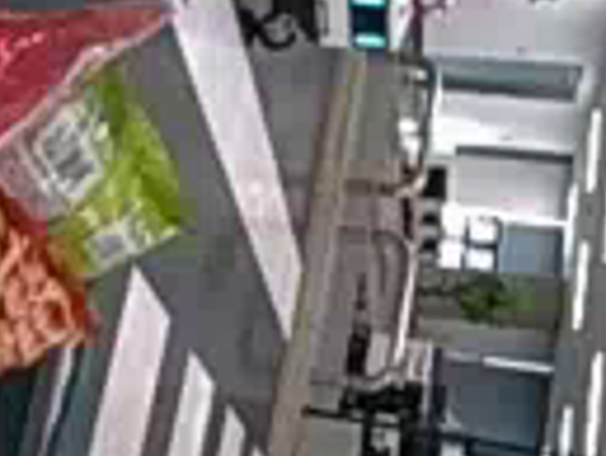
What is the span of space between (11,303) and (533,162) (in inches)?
619.65

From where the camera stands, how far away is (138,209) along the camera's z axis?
19.24 inches

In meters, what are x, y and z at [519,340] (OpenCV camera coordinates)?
(3.217, 1.738, 15.633)

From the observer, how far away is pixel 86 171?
43.3cm

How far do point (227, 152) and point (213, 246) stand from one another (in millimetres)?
429

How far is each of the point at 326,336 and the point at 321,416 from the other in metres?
1.070

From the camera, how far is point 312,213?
7.095 meters

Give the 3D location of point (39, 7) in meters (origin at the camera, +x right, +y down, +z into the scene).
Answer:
(-0.657, -0.543, 2.549)

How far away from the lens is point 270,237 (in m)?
5.705

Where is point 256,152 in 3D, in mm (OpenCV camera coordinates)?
(-248, -362, 5131)

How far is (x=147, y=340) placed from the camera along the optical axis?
3.671 m

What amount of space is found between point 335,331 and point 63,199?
25.828 feet

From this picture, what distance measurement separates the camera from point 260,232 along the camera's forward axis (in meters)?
5.506

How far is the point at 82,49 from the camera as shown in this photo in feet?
1.038

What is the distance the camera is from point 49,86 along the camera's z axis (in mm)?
308

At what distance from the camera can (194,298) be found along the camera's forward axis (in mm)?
4260
